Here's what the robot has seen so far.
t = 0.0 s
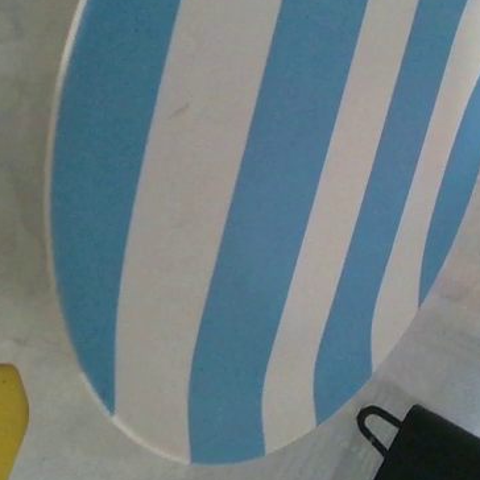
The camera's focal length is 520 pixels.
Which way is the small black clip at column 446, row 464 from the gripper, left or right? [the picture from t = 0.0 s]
right
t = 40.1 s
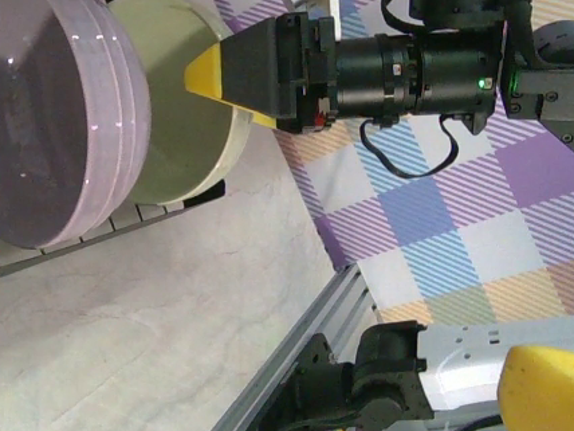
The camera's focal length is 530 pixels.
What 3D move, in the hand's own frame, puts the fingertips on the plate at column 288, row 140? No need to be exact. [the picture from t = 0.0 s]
0 cm to the right / 2 cm up / 7 cm forward
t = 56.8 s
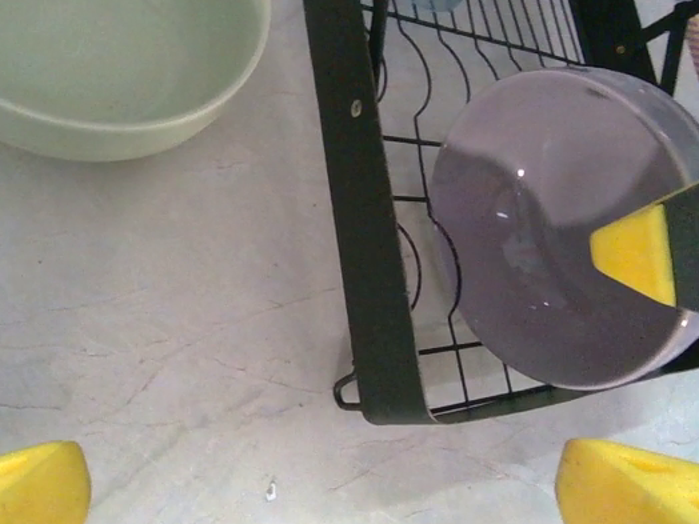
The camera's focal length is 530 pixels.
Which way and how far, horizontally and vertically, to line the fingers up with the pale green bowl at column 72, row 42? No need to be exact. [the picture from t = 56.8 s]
12 cm to the left / 6 cm up
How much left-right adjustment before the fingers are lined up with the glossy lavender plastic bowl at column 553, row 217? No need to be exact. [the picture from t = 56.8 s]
12 cm to the right
